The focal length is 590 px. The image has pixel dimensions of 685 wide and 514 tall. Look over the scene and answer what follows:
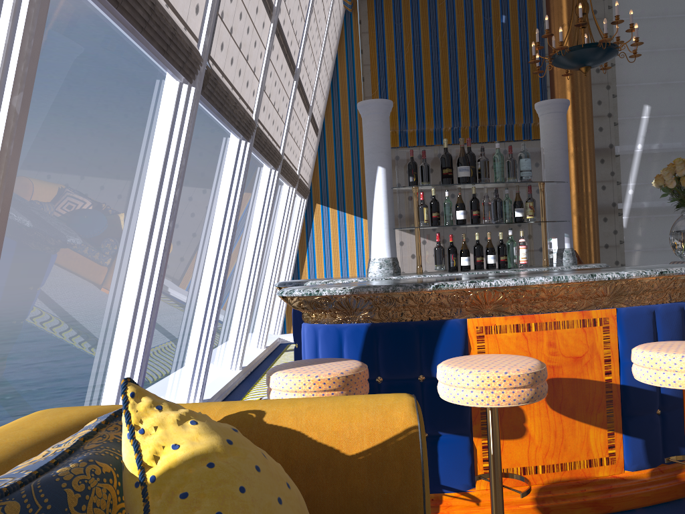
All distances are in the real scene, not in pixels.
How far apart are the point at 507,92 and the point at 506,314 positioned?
722 cm

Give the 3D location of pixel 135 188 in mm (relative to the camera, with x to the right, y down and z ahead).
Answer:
(-8313, -2831, 22437)

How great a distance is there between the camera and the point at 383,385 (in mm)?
2564

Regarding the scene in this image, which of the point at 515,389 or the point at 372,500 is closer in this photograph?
the point at 372,500

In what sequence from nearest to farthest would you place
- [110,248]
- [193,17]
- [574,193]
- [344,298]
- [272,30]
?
[344,298], [193,17], [272,30], [574,193], [110,248]

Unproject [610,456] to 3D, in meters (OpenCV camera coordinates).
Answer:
(1.14, 0.87, 2.66)

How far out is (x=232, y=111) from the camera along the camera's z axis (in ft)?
12.9

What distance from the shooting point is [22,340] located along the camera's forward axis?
65.4 feet

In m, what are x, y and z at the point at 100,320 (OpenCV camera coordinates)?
(-9.21, 2.06, 21.46)

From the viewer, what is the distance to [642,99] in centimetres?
898

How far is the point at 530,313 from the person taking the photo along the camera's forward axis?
2.59 meters

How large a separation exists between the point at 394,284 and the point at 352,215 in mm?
6702

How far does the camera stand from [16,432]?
1.21 m

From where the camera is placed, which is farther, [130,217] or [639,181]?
[130,217]

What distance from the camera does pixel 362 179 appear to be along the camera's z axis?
9.19 m

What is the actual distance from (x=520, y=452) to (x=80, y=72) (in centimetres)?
2353

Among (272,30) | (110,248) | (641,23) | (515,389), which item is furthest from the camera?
(110,248)

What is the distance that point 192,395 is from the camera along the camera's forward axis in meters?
4.69

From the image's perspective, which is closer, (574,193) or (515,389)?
(515,389)

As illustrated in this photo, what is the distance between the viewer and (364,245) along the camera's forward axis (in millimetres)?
9198

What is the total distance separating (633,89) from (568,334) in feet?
25.4

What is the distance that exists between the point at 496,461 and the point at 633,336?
0.99 metres

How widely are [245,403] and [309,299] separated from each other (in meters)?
1.16
